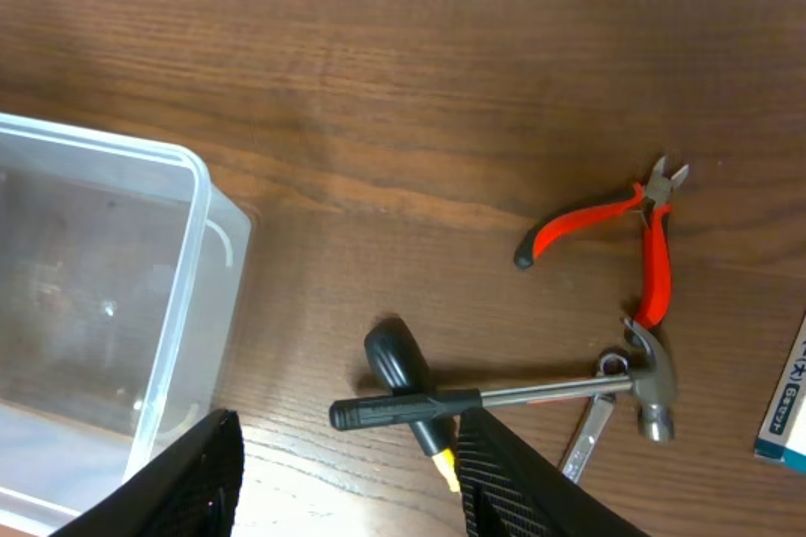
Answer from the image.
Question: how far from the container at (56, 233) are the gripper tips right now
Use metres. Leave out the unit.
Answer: 0.322

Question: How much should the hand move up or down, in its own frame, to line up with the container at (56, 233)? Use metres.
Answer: down by 0.048

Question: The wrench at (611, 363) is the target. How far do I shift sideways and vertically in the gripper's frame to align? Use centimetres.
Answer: right by 15.2, then down by 9.2

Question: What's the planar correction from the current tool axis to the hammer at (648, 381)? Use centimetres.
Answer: right by 16.1, then down by 8.8

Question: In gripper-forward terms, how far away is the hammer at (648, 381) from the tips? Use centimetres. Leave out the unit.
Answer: 13.6

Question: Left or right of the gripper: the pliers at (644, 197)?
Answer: right

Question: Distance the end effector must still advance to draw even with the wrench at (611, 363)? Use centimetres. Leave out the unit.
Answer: 15.7

